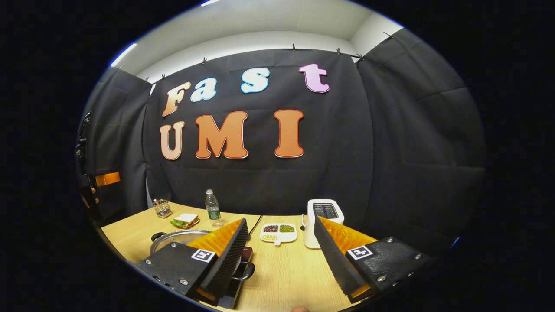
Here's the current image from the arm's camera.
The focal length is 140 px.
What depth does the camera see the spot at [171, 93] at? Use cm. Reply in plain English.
In camera coordinates, the spot at [171, 93] has a depth of 75.4 centimetres.
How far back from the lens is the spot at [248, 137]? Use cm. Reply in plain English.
Along the camera's viewing axis, the spot at [248, 137] is 75.6 centimetres out.
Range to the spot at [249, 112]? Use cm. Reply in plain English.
From the lens, the spot at [249, 112] is about 74.6 centimetres away.
